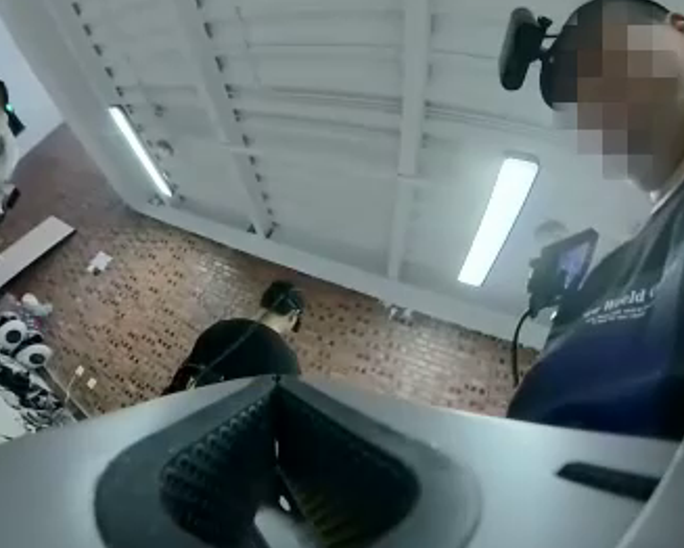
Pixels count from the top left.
> The spot at (139, 147) is how far from the camera?
2.57 meters.
> Which of the two, the spot at (178, 339) or the spot at (477, 95), is further from the camera?
The spot at (178, 339).
> Would the spot at (450, 379) be more than 5 meters from the camera in this shot? (Y/N)
N.
> How far away does the spot at (5, 390) sit from the point where this was shot?
1.65 meters.
> From the camera, how far is the spot at (220, 76)?
2.04 meters.
> Give me the range from the camera to the spot at (180, 30).
1.57 meters.
